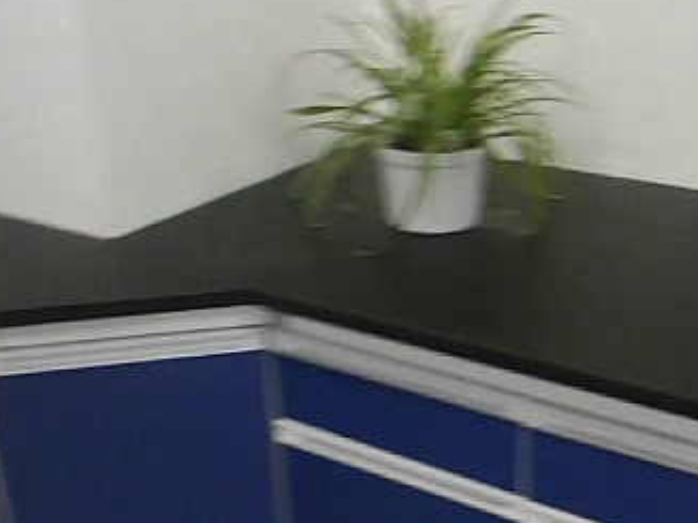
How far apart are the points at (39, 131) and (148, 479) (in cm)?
56.7
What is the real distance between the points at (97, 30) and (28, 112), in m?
0.224
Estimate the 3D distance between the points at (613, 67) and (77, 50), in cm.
86.7
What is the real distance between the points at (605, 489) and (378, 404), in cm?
33.8
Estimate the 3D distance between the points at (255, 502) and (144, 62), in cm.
65.9
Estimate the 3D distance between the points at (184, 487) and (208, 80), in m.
0.629
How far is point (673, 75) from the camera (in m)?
1.757
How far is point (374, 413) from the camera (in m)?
1.428
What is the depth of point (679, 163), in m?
1.802
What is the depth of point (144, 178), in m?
1.549
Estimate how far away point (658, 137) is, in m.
1.800
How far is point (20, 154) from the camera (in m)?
1.638
